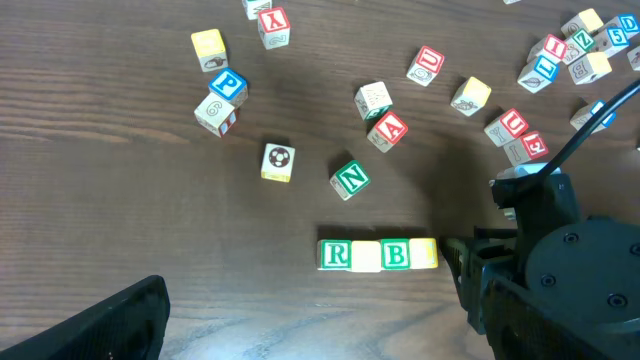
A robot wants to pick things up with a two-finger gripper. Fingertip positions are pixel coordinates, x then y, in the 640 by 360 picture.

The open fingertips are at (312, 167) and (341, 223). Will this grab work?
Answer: No

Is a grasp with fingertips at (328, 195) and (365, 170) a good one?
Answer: Yes

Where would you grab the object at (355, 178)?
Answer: [[317, 194], [375, 170]]

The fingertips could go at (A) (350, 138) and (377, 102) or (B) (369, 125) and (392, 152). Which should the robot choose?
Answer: B

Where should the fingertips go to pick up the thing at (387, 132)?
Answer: [[361, 131], [404, 139]]

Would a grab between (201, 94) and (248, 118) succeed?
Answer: Yes

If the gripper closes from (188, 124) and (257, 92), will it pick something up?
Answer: Yes

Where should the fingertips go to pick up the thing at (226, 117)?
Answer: [[200, 97], [248, 116]]

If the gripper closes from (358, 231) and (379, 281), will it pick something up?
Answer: Yes

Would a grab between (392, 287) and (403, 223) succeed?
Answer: Yes

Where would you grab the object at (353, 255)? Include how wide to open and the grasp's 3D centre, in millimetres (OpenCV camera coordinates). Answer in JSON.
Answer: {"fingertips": [[371, 231], [374, 280]], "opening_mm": 51, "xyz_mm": [54, 80, 344]}

